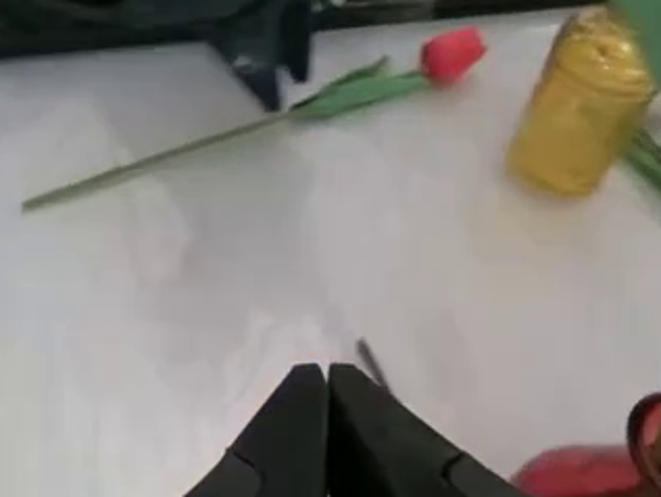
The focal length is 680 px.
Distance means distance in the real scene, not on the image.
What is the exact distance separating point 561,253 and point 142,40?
0.324 meters

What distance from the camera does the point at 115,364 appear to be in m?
0.323

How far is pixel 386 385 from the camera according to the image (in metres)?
0.340

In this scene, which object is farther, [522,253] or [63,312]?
[522,253]

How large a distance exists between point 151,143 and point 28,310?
14.3cm

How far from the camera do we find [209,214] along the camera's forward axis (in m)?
0.396

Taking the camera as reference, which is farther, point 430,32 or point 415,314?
point 430,32

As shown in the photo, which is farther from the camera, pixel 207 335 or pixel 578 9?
pixel 578 9

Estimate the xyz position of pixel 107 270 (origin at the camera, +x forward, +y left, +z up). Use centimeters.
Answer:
(35.9, 12.3, -1.2)

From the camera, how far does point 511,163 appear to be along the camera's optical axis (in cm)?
45.7

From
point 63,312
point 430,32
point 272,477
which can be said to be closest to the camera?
point 272,477

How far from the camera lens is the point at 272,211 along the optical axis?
405 millimetres

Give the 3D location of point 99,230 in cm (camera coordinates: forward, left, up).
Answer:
(37.5, 13.3, 1.0)

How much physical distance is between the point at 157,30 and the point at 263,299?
0.239 m

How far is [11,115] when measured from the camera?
16.78 inches

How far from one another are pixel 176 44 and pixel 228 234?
19.0cm

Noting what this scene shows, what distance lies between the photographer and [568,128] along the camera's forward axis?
414 mm

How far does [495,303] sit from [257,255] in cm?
13.6

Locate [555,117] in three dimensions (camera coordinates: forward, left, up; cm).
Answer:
(41.6, -13.2, 7.7)

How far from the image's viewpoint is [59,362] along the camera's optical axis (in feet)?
1.044

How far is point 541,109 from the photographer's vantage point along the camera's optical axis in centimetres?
42.3

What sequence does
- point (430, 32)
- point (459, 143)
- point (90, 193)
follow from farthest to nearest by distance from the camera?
point (430, 32)
point (459, 143)
point (90, 193)

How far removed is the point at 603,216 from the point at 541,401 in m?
0.153
